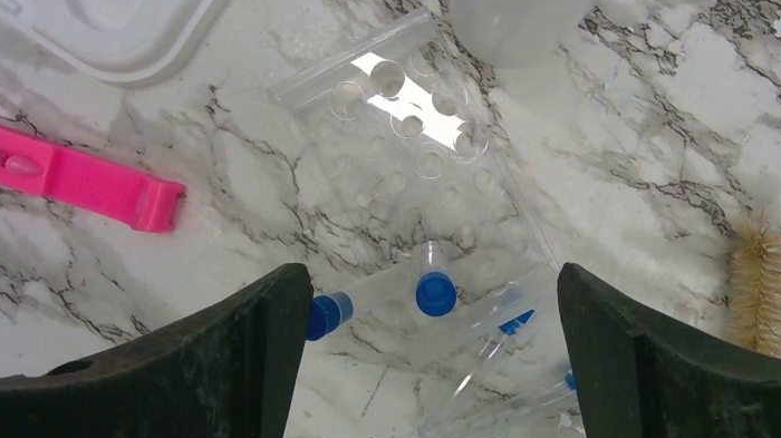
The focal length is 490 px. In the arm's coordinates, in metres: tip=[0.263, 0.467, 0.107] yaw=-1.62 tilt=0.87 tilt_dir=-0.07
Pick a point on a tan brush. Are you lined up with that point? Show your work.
Tan brush: at (761, 283)
Spot straight below the gripper: (433, 275)
Gap right in the image: about 0.151 m
Gap up in the image: about -0.015 m
Image right, in the arm's axes = (cos(yaw), sin(yaw)) = (cos(-1.62), sin(-1.62)) = (-0.049, -0.999)
Image up, in the arm's axes = (-sin(yaw), cos(yaw)) = (0.999, -0.049)
Move = gap right * image right + gap up * image up = 0.151 * (-0.049, -0.999) + (-0.015) * (0.999, -0.049) = (-0.022, -0.150) m
New position = tip + move = (0.263, 0.467) + (-0.022, -0.150) = (0.241, 0.317) m
Distance to move = sqrt((-0.022)^2 + (-0.150)^2) = 0.152 m
Lined up (within 0.02 m)? 0.152 >= 0.02, so no
